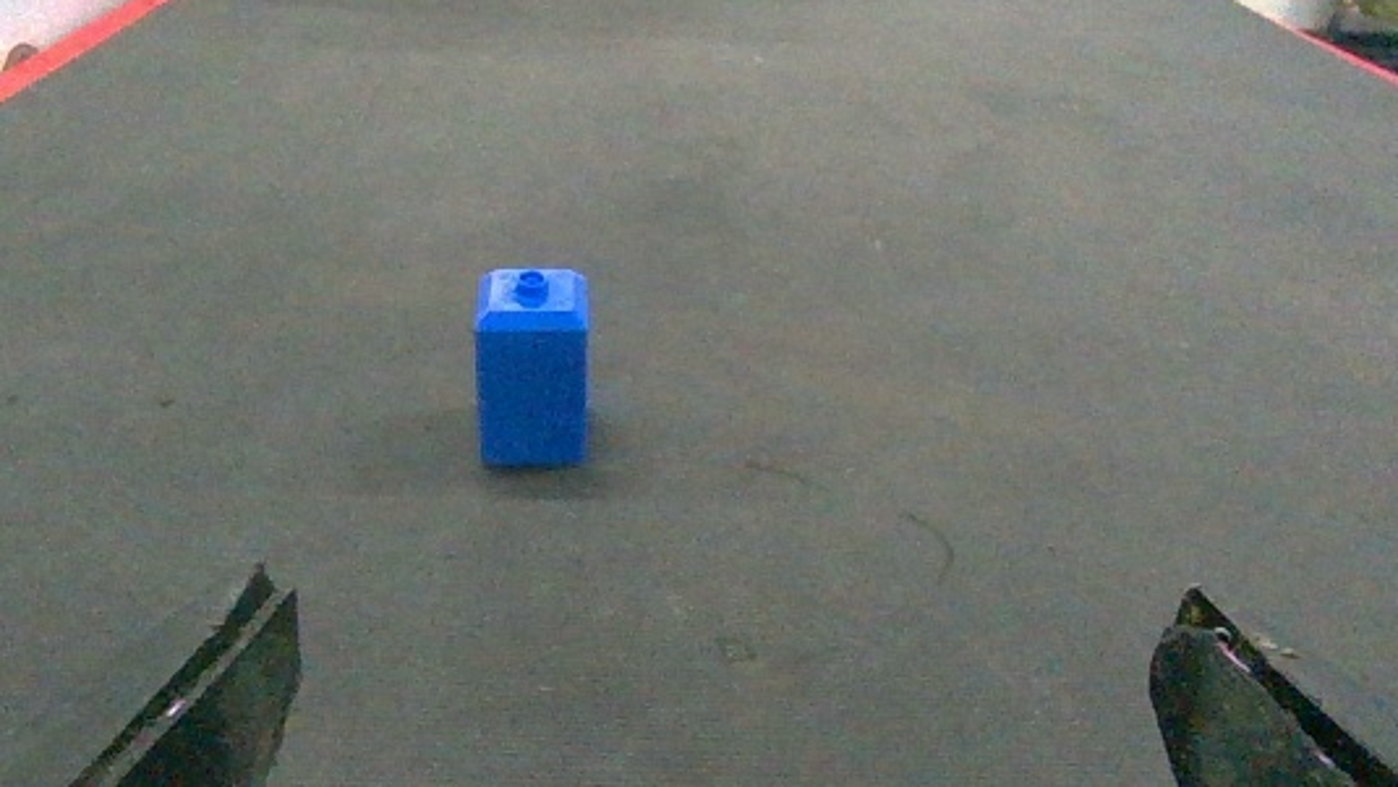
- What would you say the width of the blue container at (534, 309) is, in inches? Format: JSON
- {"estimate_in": 1.7}
